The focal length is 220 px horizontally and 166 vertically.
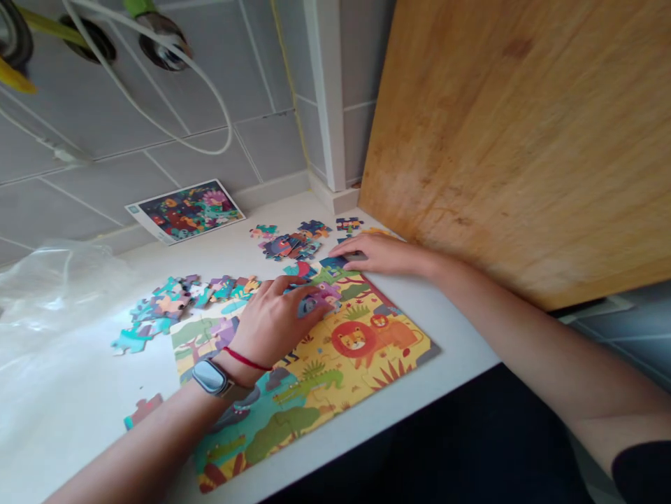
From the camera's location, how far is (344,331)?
1.015ft

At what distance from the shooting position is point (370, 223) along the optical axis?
17.46 inches

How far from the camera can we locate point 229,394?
0.663 feet

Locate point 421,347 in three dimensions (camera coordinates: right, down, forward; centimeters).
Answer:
(10.8, 15.9, 29.2)

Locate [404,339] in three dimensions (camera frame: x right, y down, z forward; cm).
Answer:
(8.8, 15.1, 29.7)

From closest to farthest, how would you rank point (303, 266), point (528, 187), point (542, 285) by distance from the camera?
point (528, 187)
point (542, 285)
point (303, 266)

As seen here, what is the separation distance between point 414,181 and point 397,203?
0.060 meters

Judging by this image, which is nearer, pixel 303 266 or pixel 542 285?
pixel 542 285

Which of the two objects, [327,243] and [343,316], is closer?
[343,316]

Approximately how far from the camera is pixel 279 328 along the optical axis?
0.246 meters

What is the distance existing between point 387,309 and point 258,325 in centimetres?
18.1

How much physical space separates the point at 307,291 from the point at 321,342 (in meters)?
0.094

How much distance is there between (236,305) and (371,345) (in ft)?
0.707

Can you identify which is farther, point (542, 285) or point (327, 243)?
point (327, 243)

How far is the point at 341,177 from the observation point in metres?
0.401

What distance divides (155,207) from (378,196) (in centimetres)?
42.4

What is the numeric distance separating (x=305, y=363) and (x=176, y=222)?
0.410 meters

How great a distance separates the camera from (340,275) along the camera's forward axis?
36.7 cm

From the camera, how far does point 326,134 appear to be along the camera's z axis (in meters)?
0.314

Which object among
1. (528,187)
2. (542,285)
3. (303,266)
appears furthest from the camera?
(303,266)

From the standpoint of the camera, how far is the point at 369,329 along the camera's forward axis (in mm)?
309

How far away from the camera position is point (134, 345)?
1.038ft

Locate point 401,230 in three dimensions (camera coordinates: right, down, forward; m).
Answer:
(0.117, -0.051, 0.399)
